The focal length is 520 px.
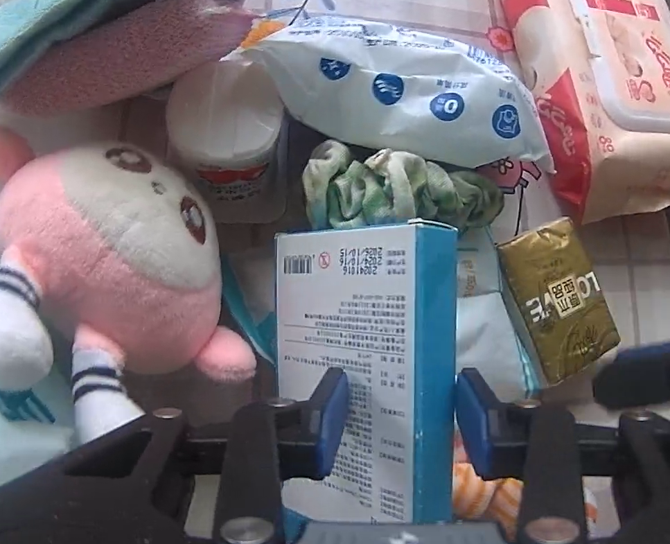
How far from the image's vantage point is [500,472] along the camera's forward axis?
0.094 m

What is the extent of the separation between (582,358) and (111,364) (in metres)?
0.210

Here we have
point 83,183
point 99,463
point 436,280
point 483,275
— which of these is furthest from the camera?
point 483,275

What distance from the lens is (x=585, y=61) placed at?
25.1cm

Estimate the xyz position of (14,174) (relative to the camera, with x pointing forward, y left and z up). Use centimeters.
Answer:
(16.1, 11.8, 3.4)

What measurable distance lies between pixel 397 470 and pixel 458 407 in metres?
0.025

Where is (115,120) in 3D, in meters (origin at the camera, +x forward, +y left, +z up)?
(0.247, 0.117, 0.078)

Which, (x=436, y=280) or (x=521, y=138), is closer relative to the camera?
(x=436, y=280)

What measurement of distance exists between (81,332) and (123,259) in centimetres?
3.0

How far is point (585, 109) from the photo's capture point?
245 millimetres

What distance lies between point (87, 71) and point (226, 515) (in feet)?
0.562

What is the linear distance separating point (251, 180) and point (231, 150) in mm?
27

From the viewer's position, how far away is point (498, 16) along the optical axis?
0.308 metres

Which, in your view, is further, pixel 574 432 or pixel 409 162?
pixel 409 162

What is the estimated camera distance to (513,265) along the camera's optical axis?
239mm

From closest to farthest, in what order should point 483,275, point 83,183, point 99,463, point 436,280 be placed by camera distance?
point 99,463 → point 436,280 → point 83,183 → point 483,275

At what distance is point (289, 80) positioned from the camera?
19.7cm

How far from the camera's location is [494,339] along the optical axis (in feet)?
0.720

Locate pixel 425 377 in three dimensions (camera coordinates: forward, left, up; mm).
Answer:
(131, -23, -27)

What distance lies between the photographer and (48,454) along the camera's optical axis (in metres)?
0.121

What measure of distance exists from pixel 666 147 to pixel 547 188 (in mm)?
77

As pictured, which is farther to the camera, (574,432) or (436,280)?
(436,280)

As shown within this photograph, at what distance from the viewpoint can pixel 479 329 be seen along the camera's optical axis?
0.714ft
